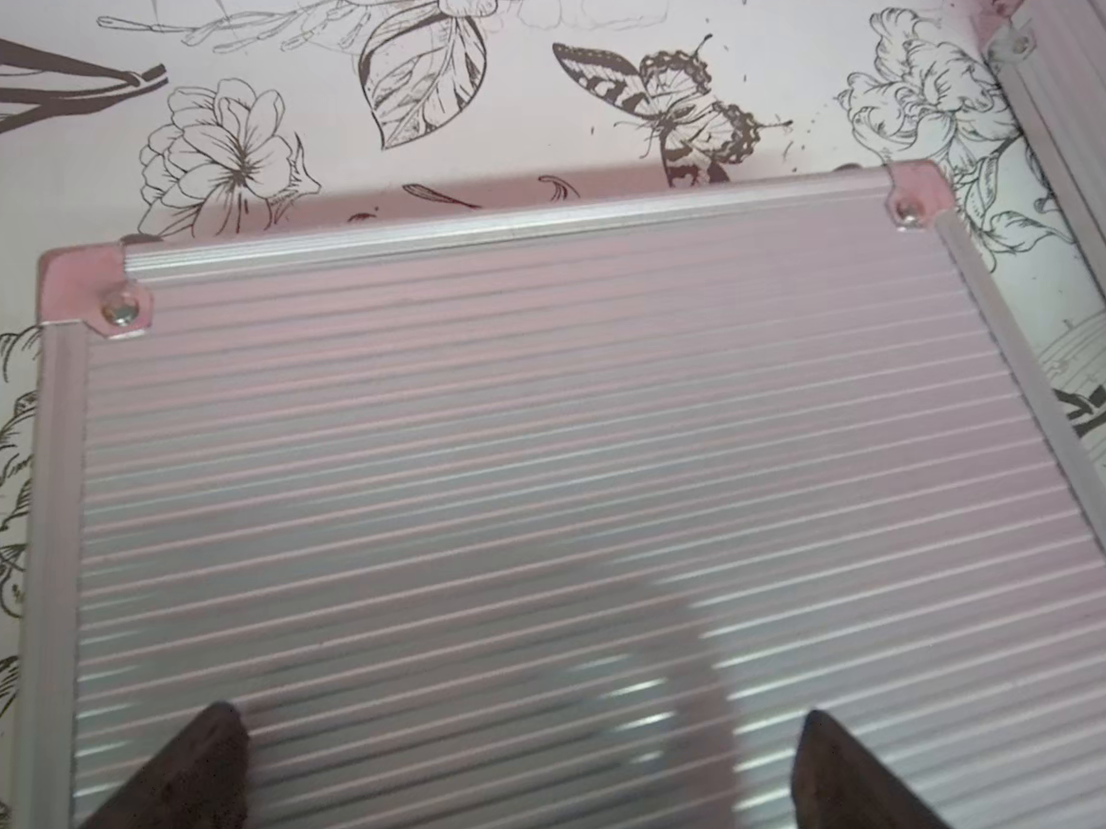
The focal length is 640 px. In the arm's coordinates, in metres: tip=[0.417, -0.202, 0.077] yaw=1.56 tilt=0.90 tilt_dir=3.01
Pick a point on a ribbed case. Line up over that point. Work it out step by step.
Ribbed case: at (530, 495)
Spot straight below the gripper: (516, 741)
Gap right in the image ≈ 0.003 m
Gap up in the image ≈ 0.038 m
Image right, in the arm's axes = (cos(yaw), sin(yaw)) = (cos(1.56), sin(1.56)) = (0.011, 1.000)
Image up, in the arm's axes = (-sin(yaw), cos(yaw)) = (-1.000, 0.011)
Move = gap right * image right + gap up * image up = 0.003 * (0.011, 1.000) + 0.038 * (-1.000, 0.011) = (-0.038, 0.003) m
New position = tip + move = (0.417, -0.202) + (-0.038, 0.003) = (0.379, -0.199) m
Distance to move = sqrt((-0.038)^2 + 0.003^2) = 0.038 m
Lined up to begin with (within 0.02 m)? 0.038 >= 0.02, so no
